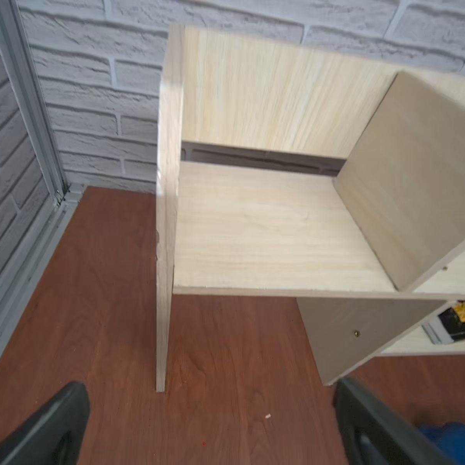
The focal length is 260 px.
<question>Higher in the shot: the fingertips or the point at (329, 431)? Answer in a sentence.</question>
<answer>The fingertips are higher in the shot.</answer>
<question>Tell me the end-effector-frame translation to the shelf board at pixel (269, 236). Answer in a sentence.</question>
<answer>Move the gripper 5.1cm to the right, 2.3cm down and 15.5cm forward.</answer>
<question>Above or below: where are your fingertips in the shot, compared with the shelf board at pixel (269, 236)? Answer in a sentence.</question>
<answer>In the shot, the fingertips are below the shelf board at pixel (269, 236).</answer>
